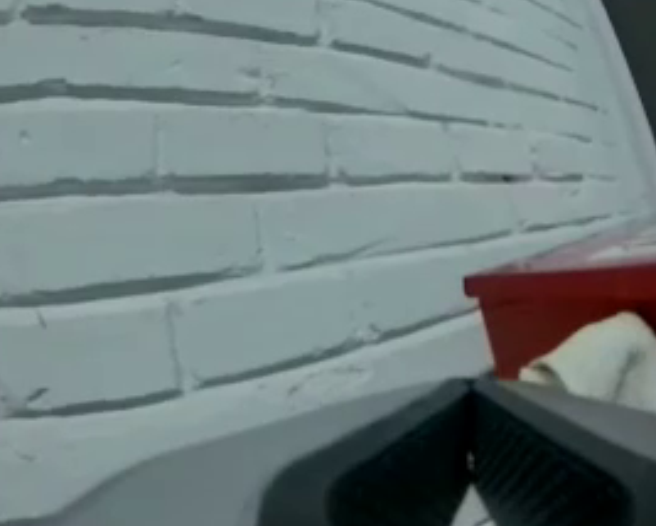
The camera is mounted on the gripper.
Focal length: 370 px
<question>Estimate how far from the lens pixel [183, 79] is. [inches]</question>
<answer>9.7 inches</answer>
<question>Pixel [146, 70] or pixel [470, 261]: which one is farther away from the camera?</question>
<answer>Pixel [470, 261]</answer>
<question>Camera-to-pixel [214, 146] range in inches?</question>
<answer>9.9 inches</answer>
<question>Give me the depth of pixel [524, 92]. [inches]</question>
<answer>15.0 inches</answer>
<question>Estimate the camera's range to pixel [187, 188]. [inches]</question>
<answer>9.6 inches</answer>
<question>So how far away from us is pixel [527, 409] in this picture in inches?</question>
<answer>3.2 inches</answer>
<question>Determine the distance from pixel [183, 79] to pixel [187, 188]. [inches]</question>
<answer>3.1 inches</answer>
